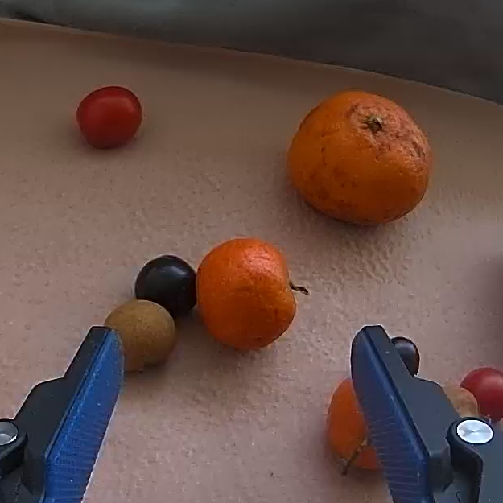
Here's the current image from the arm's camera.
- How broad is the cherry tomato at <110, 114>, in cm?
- 3.2 centimeters.
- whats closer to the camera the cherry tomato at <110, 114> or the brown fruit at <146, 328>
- The brown fruit.
